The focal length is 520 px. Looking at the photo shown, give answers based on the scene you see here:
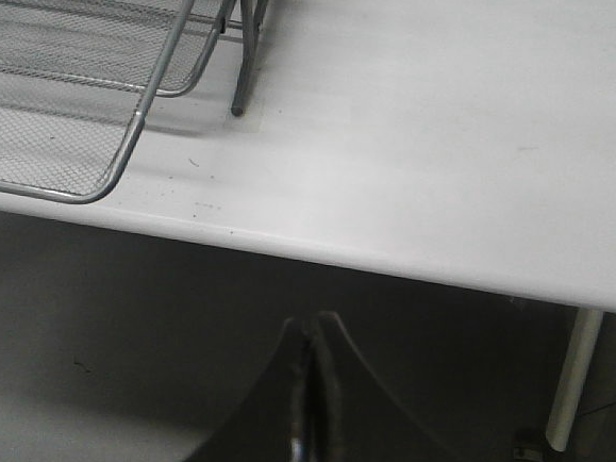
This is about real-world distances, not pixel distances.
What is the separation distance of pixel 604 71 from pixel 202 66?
36.3cm

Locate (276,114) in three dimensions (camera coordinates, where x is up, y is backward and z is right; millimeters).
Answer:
(100, -447, -27)

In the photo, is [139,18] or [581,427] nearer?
[139,18]

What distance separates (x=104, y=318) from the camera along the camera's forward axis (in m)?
1.142

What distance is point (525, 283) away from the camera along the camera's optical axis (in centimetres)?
38.1

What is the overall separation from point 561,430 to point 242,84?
0.749 m

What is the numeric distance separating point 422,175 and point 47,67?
338 mm

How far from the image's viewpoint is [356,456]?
65 millimetres

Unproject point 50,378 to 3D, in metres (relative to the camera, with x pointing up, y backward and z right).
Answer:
(-0.302, -1.093, -0.528)

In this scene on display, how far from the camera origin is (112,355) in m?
1.111

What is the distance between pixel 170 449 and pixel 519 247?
859 mm

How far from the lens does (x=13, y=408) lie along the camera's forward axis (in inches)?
42.03

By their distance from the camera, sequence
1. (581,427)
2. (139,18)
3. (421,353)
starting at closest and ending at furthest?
(139,18) < (581,427) < (421,353)

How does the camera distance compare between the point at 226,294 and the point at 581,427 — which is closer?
the point at 581,427

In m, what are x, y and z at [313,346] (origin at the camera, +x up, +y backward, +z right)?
(-0.021, -0.097, 0.001)

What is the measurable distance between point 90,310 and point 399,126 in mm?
932

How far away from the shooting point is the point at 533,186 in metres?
0.419

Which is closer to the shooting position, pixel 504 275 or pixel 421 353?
pixel 504 275

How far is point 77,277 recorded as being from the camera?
1.180 m

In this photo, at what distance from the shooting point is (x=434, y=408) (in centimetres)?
102.8

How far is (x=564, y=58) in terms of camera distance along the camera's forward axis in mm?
488

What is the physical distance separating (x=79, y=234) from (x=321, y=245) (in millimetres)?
824

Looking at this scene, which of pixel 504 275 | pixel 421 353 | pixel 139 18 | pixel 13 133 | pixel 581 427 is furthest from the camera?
pixel 421 353
